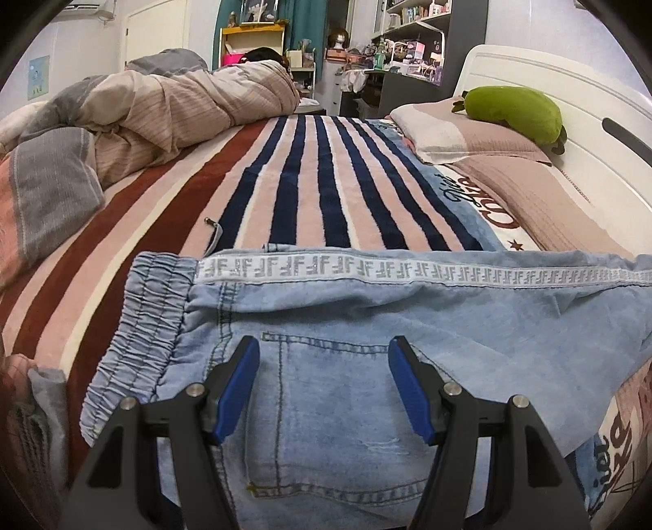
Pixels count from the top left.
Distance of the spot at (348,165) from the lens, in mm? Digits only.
502
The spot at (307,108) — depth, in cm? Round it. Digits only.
140
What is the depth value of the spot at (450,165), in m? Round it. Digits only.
0.57
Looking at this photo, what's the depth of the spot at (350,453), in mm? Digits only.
98
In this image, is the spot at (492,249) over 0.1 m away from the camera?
yes
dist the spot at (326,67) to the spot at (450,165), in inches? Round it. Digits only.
95
